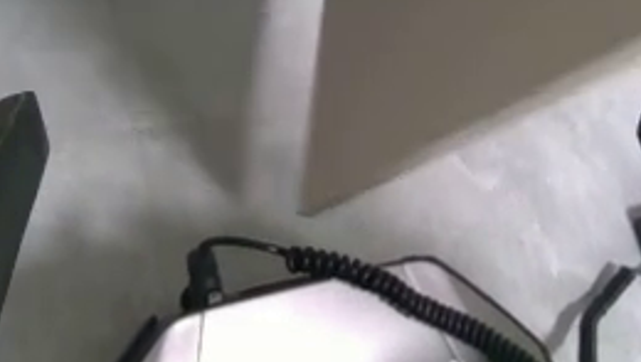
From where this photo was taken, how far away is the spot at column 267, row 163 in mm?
About 908 mm.
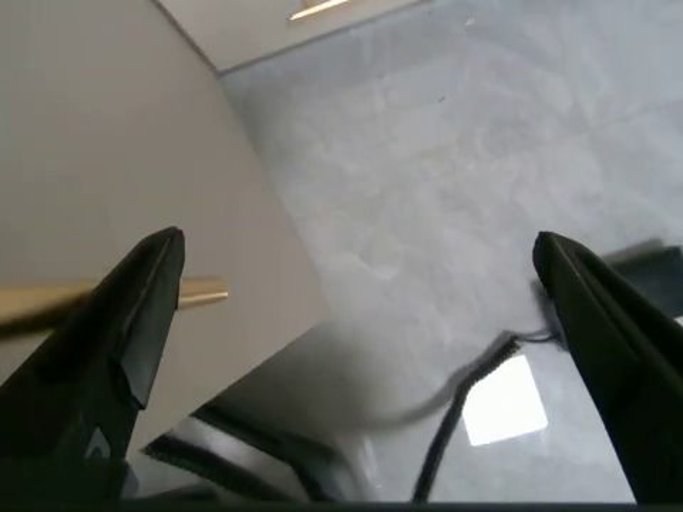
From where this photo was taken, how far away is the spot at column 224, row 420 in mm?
About 572 mm.
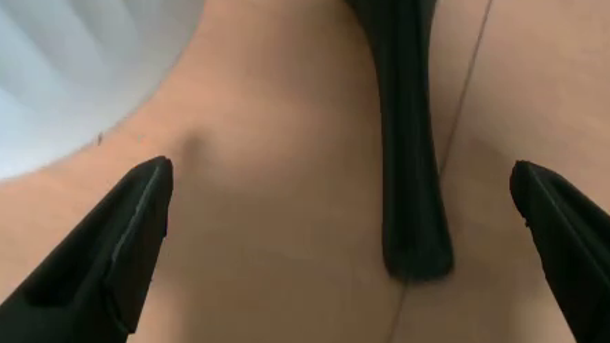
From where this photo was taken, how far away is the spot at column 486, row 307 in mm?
About 145 mm.
